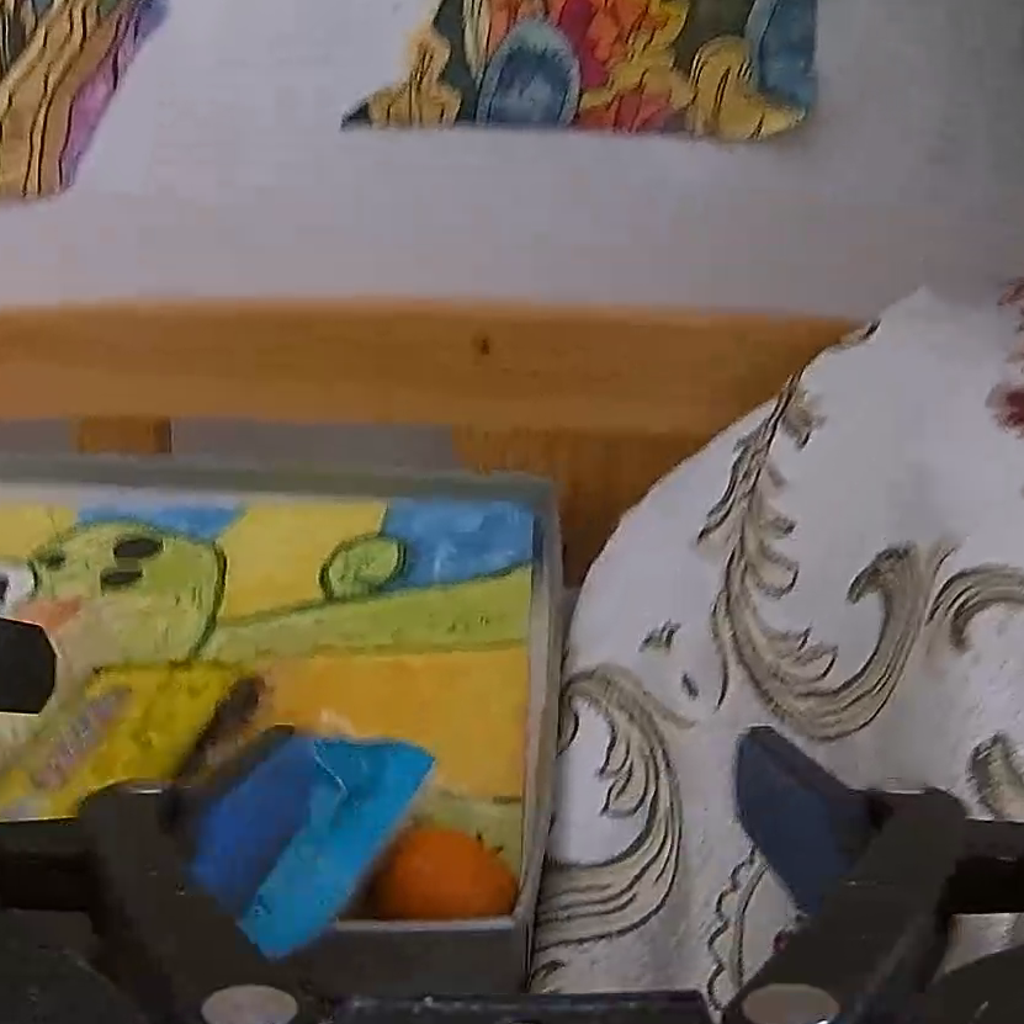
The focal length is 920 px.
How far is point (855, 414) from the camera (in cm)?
28.6
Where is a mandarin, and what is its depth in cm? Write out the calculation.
Pixel: (442, 874)
Endpoints: (375, 871), (512, 871)
Size in pixels = 512 − 375 = 137 px
Physical size ≈ 3.1 cm
Distance = focal length × physical size ÷ size in pixels = 920 × 3.1 ÷ 137 = 20.8 cm
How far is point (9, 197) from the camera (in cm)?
45.0
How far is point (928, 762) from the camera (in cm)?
18.0
